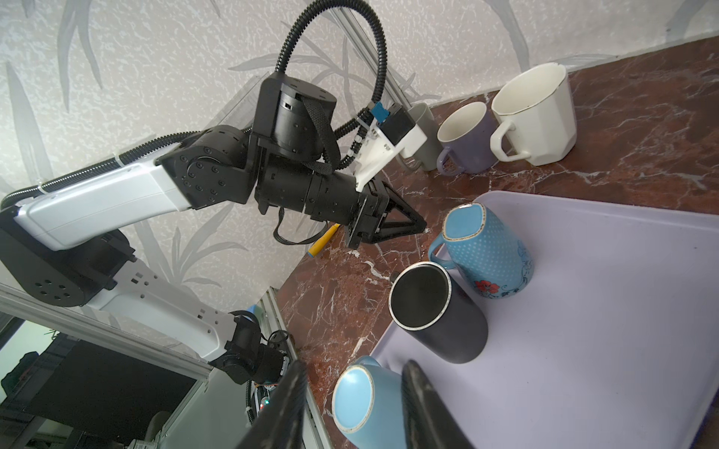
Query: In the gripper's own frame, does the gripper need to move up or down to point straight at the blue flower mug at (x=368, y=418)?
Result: down
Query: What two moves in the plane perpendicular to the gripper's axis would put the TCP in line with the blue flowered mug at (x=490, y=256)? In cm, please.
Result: right by 16.4cm / down by 7.1cm
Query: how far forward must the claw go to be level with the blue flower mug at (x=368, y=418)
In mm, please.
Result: 75mm
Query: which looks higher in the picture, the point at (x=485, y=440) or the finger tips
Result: the finger tips
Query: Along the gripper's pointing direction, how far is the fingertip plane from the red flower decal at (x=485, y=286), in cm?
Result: 18.9cm
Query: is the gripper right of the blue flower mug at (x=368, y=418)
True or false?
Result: false
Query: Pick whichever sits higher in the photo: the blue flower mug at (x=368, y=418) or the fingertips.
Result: the fingertips
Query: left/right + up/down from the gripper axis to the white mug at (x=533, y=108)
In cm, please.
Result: right by 23.2cm / up by 6.9cm
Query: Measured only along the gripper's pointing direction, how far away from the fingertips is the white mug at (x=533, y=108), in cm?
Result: 27.9cm
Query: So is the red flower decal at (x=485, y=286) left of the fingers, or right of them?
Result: right
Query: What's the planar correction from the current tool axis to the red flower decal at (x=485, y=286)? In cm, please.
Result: right by 17.4cm / down by 11.9cm
